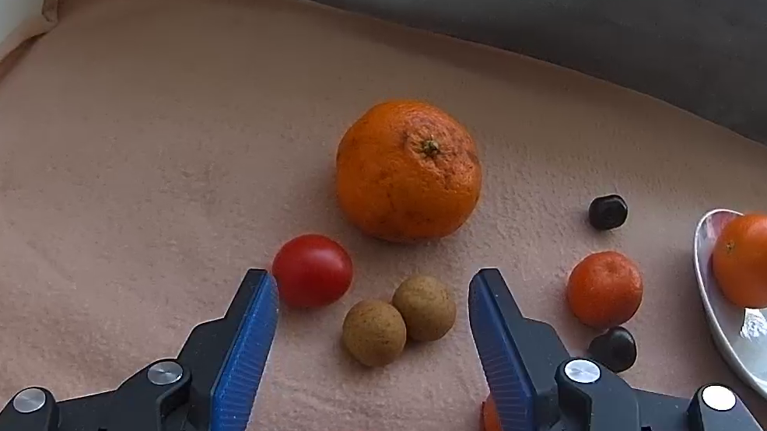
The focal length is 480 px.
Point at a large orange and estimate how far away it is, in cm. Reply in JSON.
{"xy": [406, 164], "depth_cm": 21.0}
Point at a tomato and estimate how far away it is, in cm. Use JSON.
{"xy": [311, 270], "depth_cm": 18.7}
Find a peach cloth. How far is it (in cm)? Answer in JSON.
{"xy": [91, 210], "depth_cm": 19.4}
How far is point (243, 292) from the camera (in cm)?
11.1
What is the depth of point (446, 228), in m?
0.22
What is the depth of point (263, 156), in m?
0.25
